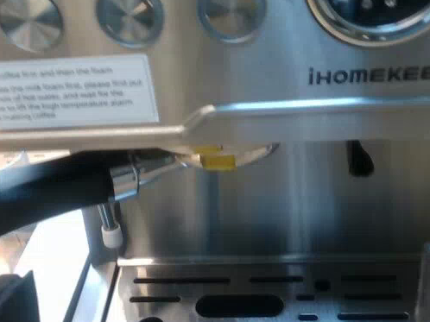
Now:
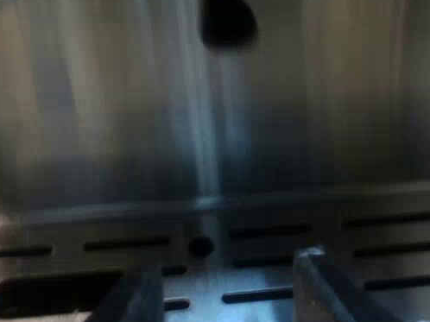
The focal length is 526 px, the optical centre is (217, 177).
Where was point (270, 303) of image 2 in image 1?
[370, 321]
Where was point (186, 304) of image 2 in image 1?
[315, 318]
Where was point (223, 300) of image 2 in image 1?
[338, 318]
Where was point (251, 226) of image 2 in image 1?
[356, 274]
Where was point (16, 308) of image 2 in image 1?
[212, 312]
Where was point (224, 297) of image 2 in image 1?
[338, 316]
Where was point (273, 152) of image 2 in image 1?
[371, 226]
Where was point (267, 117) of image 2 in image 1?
[368, 205]
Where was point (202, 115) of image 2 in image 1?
[328, 201]
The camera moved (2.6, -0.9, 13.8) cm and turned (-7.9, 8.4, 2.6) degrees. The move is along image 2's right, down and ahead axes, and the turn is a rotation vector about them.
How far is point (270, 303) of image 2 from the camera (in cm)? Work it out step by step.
In image 1: (370, 321)
Lens distortion: small
With the camera's turn undone = (370, 321) rotated by (7.9, -8.4, -2.6) degrees = (291, 237)
Parallax in y = 237 - 303 = -66 px
Pixels from centre = 237 - 177 = 60 px
Depth = (focal length × move down - pixels from centre × move ahead) / parallax = (526 × (-0.9) - 60 × 13.8) / (-66) = (-473.4 - 828) / (-66) = -1301.4 / (-66) = 19.7 cm
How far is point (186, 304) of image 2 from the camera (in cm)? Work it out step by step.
In image 1: (315, 318)
Lens distortion: small
With the camera's turn undone = (315, 318) rotated by (7.9, -8.4, -2.6) degrees = (240, 238)
Parallax in y = 238 - 304 = -66 px
Pixels from centre = 238 - 177 = 61 px
Depth = (focal length × move down - pixels from centre × move ahead) / parallax = (526 × (-0.9) - 61 × 13.8) / (-66) = (-473.4 - 841.8) / (-66) = -1315.2 / (-66) = 19.9 cm
